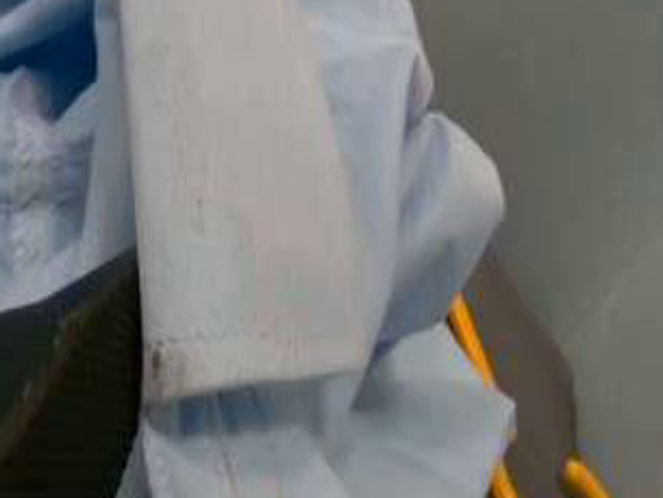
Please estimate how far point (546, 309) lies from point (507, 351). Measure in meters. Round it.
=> about 0.12 m
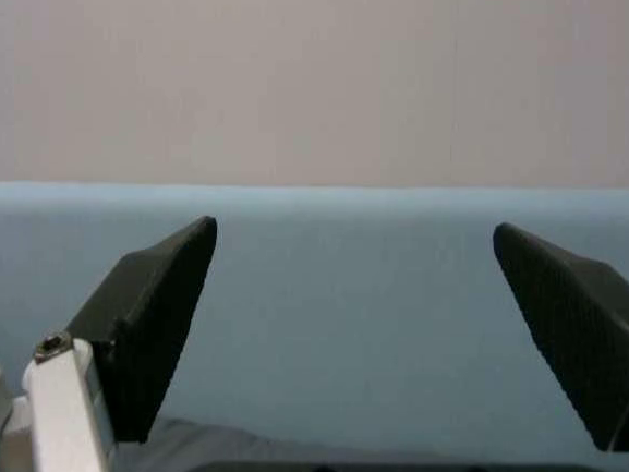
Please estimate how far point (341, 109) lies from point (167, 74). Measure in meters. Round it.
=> about 0.24 m
